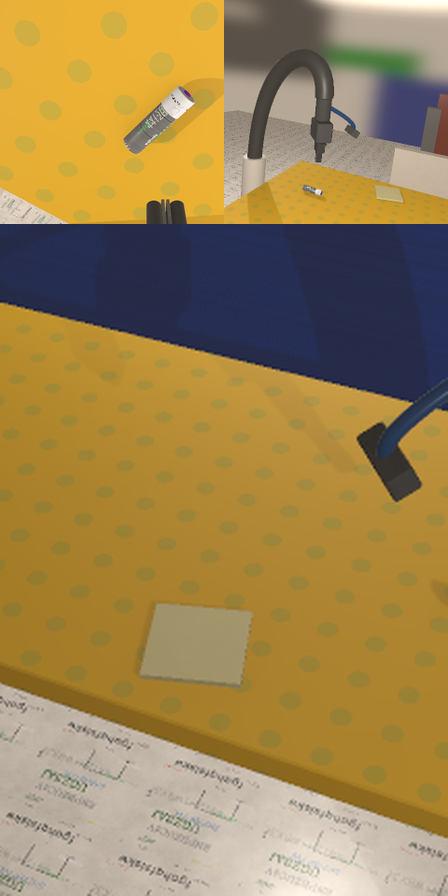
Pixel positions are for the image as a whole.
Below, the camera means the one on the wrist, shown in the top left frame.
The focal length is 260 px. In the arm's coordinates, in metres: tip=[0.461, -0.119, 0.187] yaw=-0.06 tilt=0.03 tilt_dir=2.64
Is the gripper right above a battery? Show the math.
Battery: at (159, 119)
Going straight down, the gripper lands at: (159, 117)
Error right in the image ≈ -0.001 m
Error up in the image ≈ -0.002 m
Image right, in the arm's axes = (cos(yaw), sin(yaw)) = (cos(-0.06), sin(-0.06)) = (0.998, -0.060)
Image up, in the arm's axes = (-sin(yaw), cos(yaw)) = (0.060, 0.998)
Move = error right × image right + error up × image up = -0.001 × (0.998, -0.060) + (-0.002) × (0.060, 0.998) = (-0.001, -0.002) m
Target = tip + move = (0.461, -0.119) + (-0.001, -0.002) = (0.460, -0.121) m
Distance to move = √((-0.001)² + (-0.002)²) = 0.002 m
Lined up (within 0.02 m)? 0.002 < 0.02, so yes
